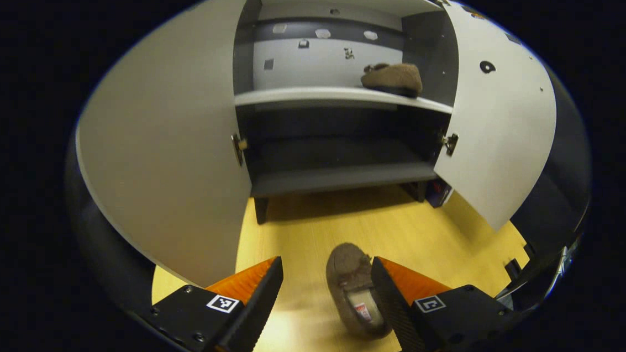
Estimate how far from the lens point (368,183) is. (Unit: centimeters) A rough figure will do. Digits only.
37
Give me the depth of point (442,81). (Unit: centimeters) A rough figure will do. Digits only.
29
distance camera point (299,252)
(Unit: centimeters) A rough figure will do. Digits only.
34
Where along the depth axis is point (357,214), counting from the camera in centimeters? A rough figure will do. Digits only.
43
